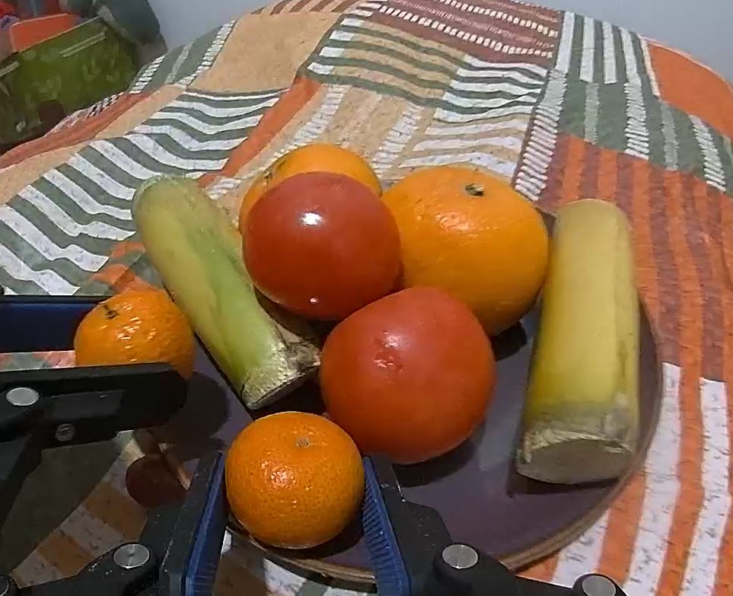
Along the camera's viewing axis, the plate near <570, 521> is 4.3 inches out.
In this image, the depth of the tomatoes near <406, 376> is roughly 4.7 inches.
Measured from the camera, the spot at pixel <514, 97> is 13.2 inches away.
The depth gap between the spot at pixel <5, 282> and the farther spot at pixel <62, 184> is 2.2 inches.
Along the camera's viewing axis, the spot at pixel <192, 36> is 51.1 inches out.
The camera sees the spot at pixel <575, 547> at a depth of 4.5 inches.
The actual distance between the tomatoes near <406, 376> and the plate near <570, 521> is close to 2.4 inches.
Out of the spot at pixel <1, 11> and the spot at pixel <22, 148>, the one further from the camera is the spot at pixel <1, 11>.
